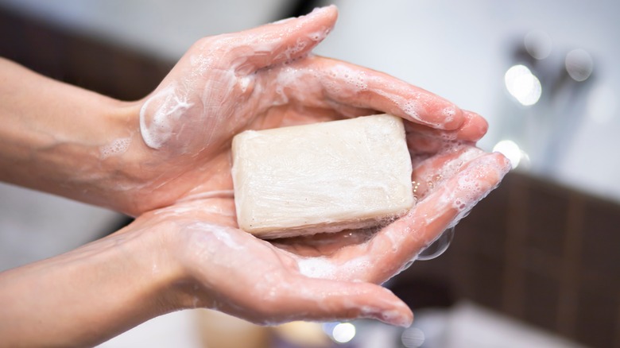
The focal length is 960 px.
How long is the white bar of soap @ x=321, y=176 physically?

0.082 meters.

